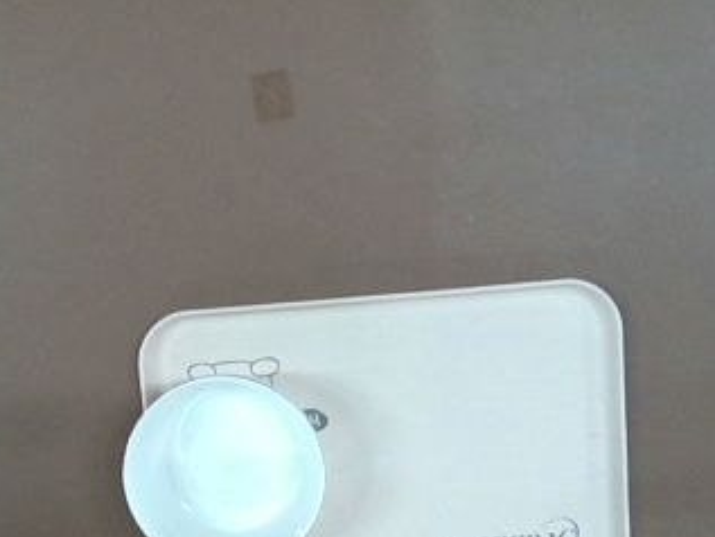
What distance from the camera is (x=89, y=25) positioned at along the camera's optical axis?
549 mm

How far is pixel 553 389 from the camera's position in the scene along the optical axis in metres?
0.569

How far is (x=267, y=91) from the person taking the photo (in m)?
0.557

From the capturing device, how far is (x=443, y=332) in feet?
1.852

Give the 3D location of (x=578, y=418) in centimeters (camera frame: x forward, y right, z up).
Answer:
(57.0, 14.1, -9.8)

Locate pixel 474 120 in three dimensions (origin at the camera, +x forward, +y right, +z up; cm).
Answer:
(56.5, 7.1, 9.0)

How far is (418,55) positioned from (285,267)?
0.154 meters

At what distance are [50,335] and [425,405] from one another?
9.71 inches

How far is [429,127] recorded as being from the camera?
1.847 ft

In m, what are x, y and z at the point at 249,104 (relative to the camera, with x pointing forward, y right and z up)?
(0.556, -0.069, 0.101)

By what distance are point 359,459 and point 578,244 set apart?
7.65 inches

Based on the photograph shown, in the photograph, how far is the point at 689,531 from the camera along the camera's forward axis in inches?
22.79

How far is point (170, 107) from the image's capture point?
1.815ft

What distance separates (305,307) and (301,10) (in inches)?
7.22

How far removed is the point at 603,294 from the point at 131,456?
1.016ft

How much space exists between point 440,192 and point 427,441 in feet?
0.520

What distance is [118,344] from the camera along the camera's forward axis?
1.816 ft

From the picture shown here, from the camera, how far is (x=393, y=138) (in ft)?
1.843
